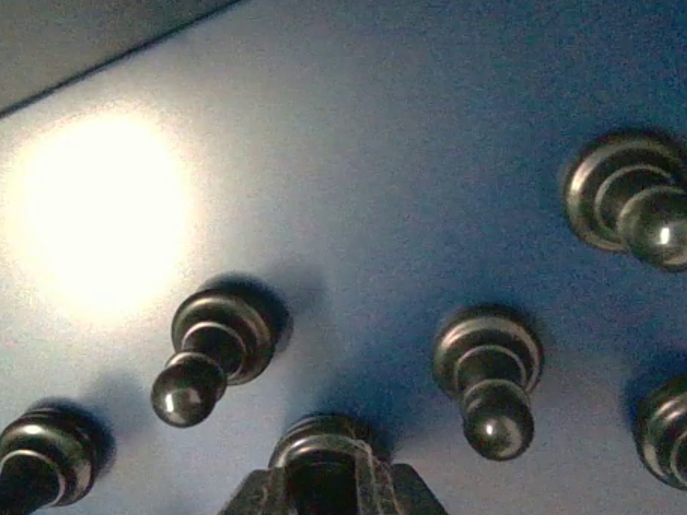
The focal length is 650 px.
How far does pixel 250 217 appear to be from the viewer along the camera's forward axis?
0.307 feet

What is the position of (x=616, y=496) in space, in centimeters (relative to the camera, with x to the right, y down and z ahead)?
(4.3, 3.7, 10.1)

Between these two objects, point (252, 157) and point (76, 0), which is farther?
point (252, 157)

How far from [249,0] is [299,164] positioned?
22 millimetres

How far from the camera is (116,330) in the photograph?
10.2cm

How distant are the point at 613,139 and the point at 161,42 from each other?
0.060m

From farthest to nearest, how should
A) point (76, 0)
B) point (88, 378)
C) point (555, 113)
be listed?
point (88, 378) → point (555, 113) → point (76, 0)

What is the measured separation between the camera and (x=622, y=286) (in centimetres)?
9.0

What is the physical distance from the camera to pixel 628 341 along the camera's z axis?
0.305 ft

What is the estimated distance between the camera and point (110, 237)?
0.097m

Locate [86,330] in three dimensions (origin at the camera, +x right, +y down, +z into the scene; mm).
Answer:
(-42, 12, 103)

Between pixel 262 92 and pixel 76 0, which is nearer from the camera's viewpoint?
pixel 76 0

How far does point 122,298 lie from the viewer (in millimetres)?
100

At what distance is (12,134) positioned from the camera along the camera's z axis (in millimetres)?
93

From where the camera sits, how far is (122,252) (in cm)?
9.8

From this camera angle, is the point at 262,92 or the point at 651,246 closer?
the point at 651,246

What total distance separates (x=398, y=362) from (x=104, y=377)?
0.159ft

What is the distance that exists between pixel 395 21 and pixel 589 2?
2.3 cm

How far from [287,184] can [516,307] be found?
0.037 m

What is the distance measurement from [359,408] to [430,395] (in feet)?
0.037

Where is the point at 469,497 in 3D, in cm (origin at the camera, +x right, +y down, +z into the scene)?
(2.0, 3.9, 10.5)

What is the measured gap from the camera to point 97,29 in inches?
2.93

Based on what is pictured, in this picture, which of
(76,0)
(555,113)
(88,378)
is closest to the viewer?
(76,0)
